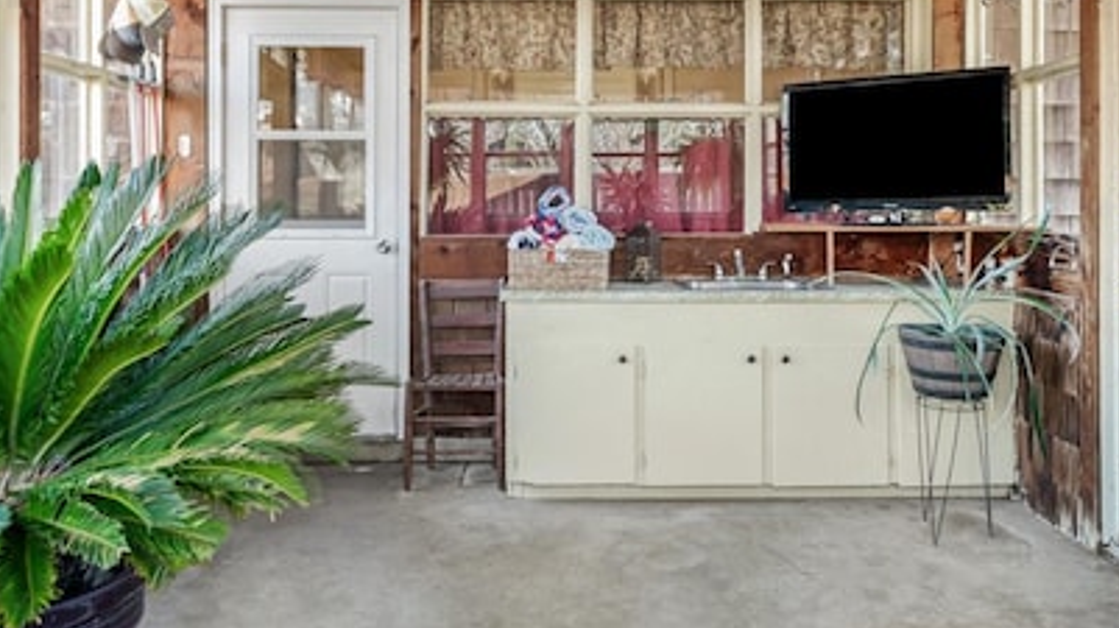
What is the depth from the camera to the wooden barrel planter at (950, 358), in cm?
332.4
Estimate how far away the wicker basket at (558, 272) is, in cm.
385.4
